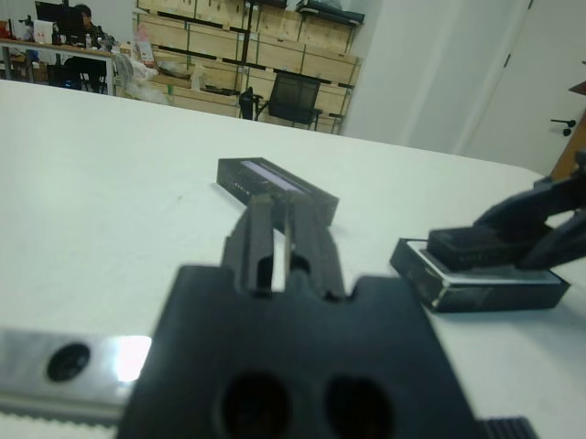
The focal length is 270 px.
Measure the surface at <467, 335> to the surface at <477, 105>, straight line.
292 centimetres
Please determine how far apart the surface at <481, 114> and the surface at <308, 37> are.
169 centimetres
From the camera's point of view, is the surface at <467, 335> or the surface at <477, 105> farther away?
the surface at <477, 105>
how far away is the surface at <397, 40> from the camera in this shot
216 centimetres
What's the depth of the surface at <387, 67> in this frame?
225 centimetres
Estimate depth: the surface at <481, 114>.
236 centimetres
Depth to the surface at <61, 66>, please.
246 centimetres
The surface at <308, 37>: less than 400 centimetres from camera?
yes
